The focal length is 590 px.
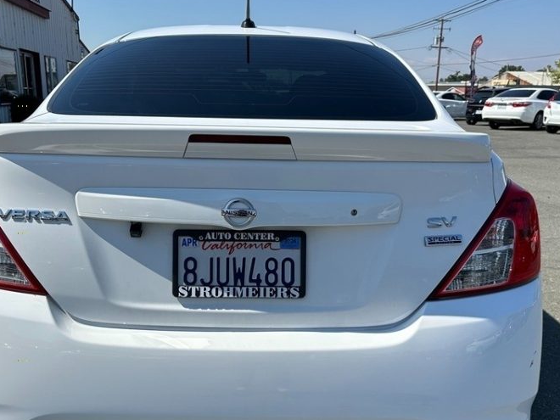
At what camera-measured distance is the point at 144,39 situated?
2.76 meters

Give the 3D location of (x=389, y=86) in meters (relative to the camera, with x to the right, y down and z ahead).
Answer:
(0.43, -0.49, 2.37)

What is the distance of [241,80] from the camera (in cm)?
232

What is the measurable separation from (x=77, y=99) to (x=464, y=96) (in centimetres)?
3749

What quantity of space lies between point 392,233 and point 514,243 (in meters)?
0.41

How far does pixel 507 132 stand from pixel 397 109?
2082cm

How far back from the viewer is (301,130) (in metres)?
1.66

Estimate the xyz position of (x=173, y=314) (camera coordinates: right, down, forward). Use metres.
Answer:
(-0.31, 0.30, 1.66)

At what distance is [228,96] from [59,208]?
816 mm

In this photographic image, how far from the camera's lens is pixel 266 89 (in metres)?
2.25

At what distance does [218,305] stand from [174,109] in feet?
2.53

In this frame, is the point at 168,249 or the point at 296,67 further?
the point at 296,67

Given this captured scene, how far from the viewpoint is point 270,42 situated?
2697 millimetres

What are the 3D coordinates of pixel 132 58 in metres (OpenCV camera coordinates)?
(-0.63, -0.65, 2.53)

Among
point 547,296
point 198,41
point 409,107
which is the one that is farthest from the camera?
point 547,296

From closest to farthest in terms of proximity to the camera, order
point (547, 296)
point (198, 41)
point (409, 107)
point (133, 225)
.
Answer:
point (133, 225)
point (409, 107)
point (198, 41)
point (547, 296)

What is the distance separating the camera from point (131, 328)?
1.64 meters

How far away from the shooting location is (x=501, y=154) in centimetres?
1414

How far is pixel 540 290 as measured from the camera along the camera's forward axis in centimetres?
190

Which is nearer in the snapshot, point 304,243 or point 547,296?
point 304,243

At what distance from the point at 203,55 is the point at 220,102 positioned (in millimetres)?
493

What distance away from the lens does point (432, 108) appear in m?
2.22

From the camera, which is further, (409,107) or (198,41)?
(198,41)
